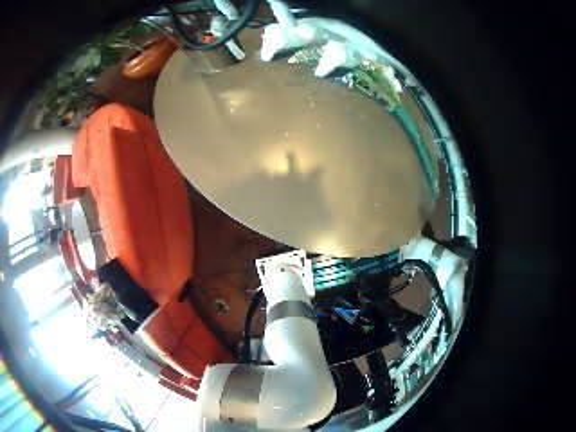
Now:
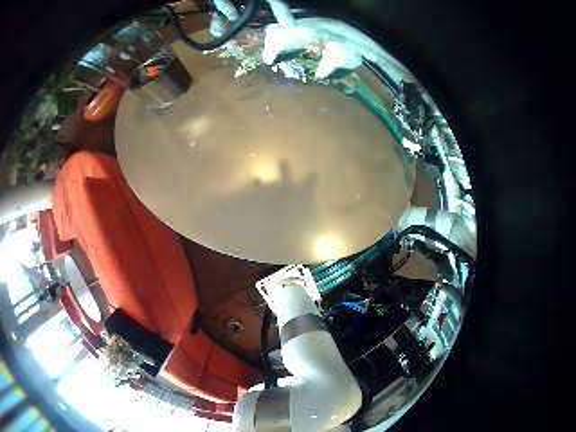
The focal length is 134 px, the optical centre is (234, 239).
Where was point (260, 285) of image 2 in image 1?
[259, 263]
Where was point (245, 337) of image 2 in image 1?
[228, 319]
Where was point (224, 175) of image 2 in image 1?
[255, 146]
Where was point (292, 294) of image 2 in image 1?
[288, 279]
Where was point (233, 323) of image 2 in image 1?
[219, 301]
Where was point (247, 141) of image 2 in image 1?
[284, 121]
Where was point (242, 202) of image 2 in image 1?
[265, 175]
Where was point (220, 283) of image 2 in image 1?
[218, 260]
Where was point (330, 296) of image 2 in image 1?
[322, 295]
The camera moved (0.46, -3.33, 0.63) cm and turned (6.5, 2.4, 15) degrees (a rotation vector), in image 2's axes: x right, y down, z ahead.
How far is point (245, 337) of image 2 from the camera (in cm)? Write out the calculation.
Match in image 1: (228, 319)
Lens distortion: too large to triangulate
Depth by eye ~ 129.2 cm
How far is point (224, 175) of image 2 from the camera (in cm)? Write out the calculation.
Match in image 1: (255, 146)
Lens distortion: too large to triangulate
Depth by eye ~ 22.3 cm
